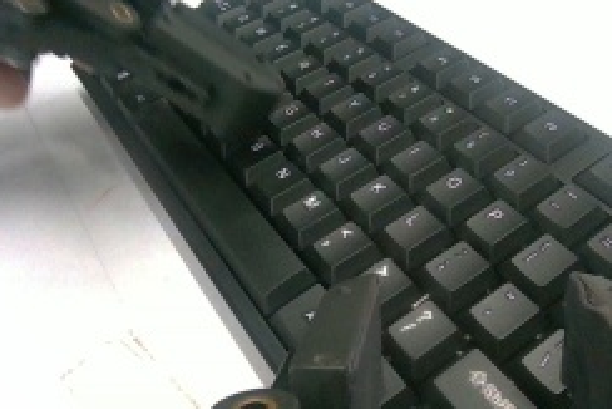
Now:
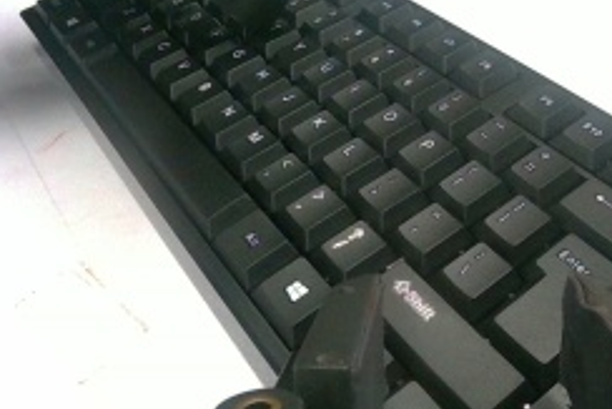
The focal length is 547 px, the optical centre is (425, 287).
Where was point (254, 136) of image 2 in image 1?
[311, 202]
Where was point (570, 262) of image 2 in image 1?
out of view
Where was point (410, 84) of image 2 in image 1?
[472, 146]
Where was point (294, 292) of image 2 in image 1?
hidden
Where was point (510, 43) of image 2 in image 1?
[567, 97]
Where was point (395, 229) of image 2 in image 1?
[465, 310]
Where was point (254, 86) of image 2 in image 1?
[309, 146]
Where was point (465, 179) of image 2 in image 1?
[539, 255]
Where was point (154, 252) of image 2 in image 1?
[204, 320]
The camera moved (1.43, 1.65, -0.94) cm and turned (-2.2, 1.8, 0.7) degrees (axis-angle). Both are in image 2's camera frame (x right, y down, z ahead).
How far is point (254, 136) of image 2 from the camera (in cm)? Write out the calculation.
Same point in image 1: (311, 202)
Lens distortion: small
Corrected for the turn = (311, 202) rotated by (2.2, -1.8, -0.7) degrees = (291, 181)
Parallax in y = 181 - 136 = 45 px
Pixels from centre = 181 - 287 = -106 px
Depth = (focal length · move down - pixels from centre · move ahead) / parallax = (547 · 1.65 - (-106) · (-0.94)) / 45 = (902.55 - 99.64) / 45 = 802.91 / 45 = 17.8 cm
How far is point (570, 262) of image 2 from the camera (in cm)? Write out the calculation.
Same point in image 1: out of view, so can't triangulate
Depth by eye ≈ 13.8 cm
